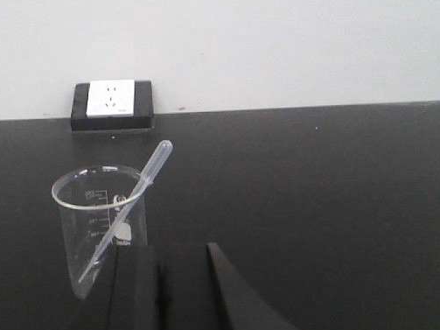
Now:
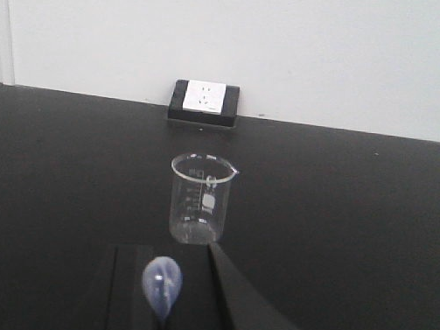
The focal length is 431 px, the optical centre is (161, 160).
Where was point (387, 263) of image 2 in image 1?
[374, 266]
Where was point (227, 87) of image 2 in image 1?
[136, 82]
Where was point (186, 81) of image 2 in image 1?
[87, 84]
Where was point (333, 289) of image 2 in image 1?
[316, 325]
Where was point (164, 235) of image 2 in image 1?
[64, 296]
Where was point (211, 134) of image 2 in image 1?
[125, 141]
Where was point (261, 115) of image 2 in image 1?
[182, 109]
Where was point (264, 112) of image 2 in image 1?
[184, 104]
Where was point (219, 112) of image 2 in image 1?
[131, 113]
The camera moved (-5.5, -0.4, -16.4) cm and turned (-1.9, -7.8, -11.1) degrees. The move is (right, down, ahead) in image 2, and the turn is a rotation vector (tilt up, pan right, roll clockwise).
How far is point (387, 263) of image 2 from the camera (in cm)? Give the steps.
Same point in image 1: (374, 266)
Lens distortion: small
Without the rotation = (374, 266) rotated by (1.9, 7.8, 11.1) degrees = (424, 306)
Disparity in y = 306 - 263 = 43 px
Pixels from centre = 306 - 160 = 146 px
Depth = (focal length · move down - pixels from centre · move ahead) / disparity = (431 · (-0.4) - 146 · (-16.4)) / 43 = (-172.4 - (-2394.4)) / 43 = 2222 / 43 = 51.7 cm
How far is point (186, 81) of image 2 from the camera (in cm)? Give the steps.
Same point in image 1: (87, 84)
Lens distortion: small
Without the rotation = (87, 84) rotated by (1.9, 7.8, 11.1) degrees = (163, 63)
Disparity in x = 163 - 186 = -23 px
Pixels from centre = 163 - 161 = 2 px
Depth = (focal length · move right - pixels from centre · move ahead) / disparity = (431 · (-5.5) - 2 · (-16.4)) / (-23) = (-2370.5 - (-32.8)) / (-23) = -2337.7 / (-23) = 101.6 cm
